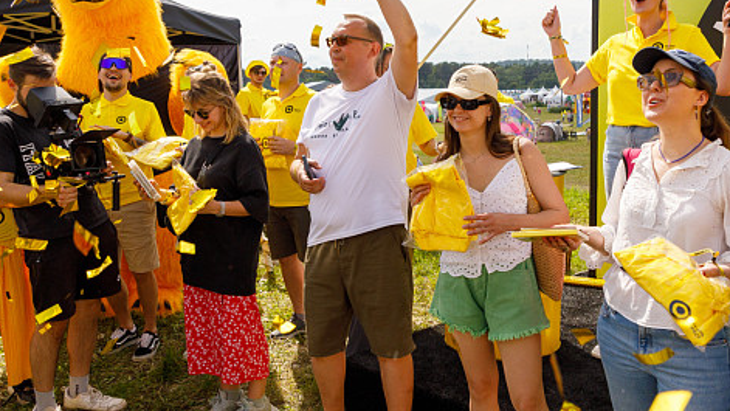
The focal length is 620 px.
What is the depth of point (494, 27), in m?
3.145
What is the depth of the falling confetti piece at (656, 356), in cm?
174.9
